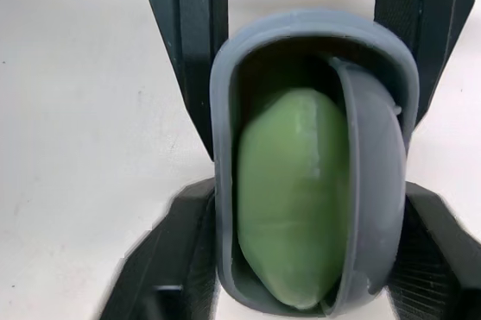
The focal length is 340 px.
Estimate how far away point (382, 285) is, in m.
0.07
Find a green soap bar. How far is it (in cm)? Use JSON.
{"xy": [294, 147], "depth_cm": 5.9}
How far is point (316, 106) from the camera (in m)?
0.06
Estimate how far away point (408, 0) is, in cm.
7.2
